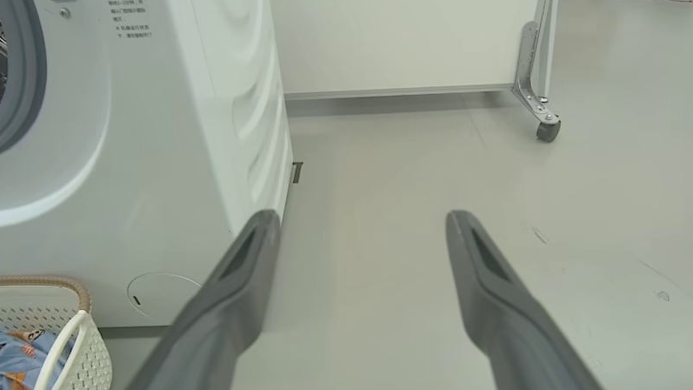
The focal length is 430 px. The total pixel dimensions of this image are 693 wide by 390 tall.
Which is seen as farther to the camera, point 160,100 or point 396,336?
point 396,336

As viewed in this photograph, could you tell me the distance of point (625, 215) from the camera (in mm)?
777

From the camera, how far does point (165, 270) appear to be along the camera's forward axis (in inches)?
20.39

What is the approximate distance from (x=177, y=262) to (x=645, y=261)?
0.714 metres

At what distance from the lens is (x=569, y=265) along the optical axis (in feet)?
2.258

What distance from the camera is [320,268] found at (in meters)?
0.709

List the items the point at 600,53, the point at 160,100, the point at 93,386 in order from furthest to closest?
the point at 600,53 → the point at 93,386 → the point at 160,100

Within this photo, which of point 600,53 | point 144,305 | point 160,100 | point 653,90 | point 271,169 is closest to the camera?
point 160,100

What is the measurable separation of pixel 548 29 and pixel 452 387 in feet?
2.861

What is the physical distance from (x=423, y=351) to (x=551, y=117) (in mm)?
671

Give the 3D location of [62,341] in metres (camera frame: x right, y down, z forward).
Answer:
(-0.291, 0.149, 0.421)

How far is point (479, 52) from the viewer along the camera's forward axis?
103.9cm

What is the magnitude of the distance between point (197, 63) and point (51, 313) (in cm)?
38.3

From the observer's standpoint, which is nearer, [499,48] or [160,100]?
[160,100]

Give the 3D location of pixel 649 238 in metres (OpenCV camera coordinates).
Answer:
(0.524, 0.075, 0.725)

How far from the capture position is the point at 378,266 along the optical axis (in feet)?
2.316

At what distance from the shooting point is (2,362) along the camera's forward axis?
1.618ft

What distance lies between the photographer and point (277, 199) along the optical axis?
77.3 centimetres

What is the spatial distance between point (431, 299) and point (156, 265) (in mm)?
392

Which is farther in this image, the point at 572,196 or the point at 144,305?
the point at 572,196

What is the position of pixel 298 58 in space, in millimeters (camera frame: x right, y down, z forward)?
(-116, -327, 1037)

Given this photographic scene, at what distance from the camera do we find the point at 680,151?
0.938 m

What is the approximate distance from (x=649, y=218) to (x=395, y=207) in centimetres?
46.3
